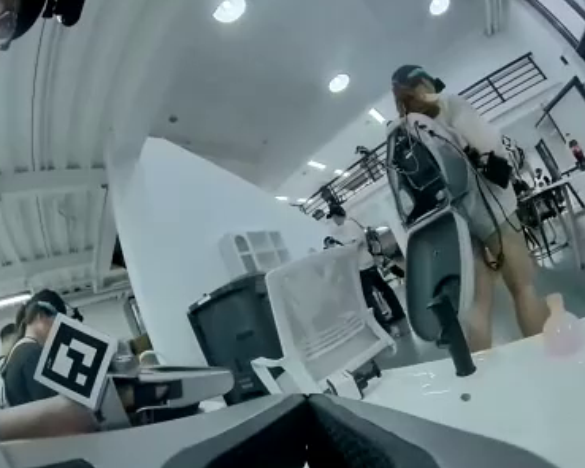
> Would you say point 154,372 sits under 0.3 meters away from the camera?
A: Yes
B: No
A
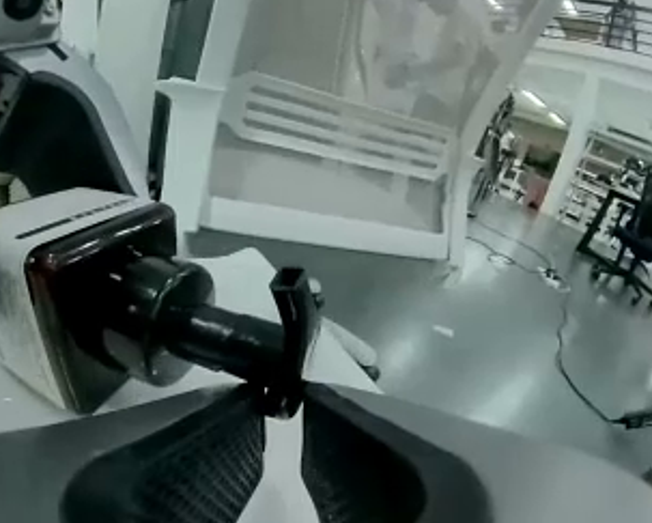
> Would you say point 295,97 sits under 0.6 meters away from the camera?
A: Yes
B: No
A
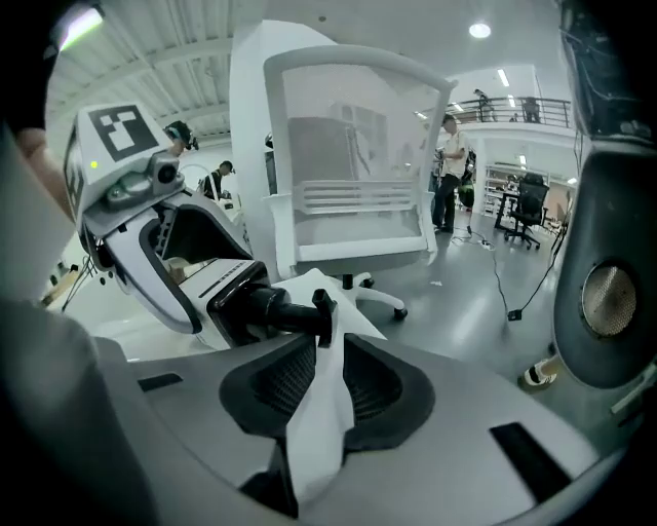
> Would you say point 259,240 sits under 0.8 meters away from the camera?
A: Yes
B: No
B
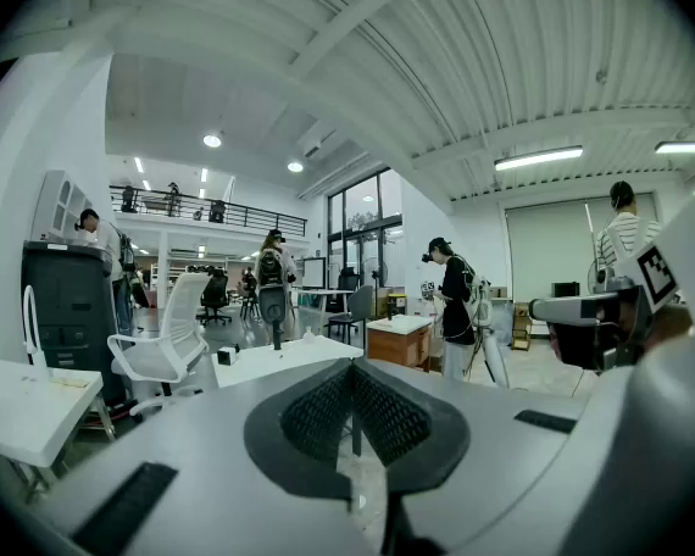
> Would you say point 251,374 sits under 0.27 meters away from the camera?
A: Yes
B: No
B
